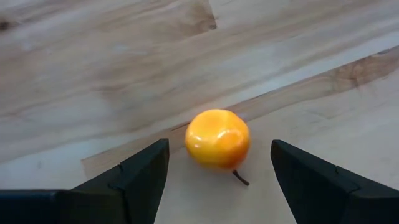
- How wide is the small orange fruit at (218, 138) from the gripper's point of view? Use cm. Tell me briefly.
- My estimate is 3.2 cm.
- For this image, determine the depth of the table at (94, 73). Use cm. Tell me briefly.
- Looks like 11.1 cm.
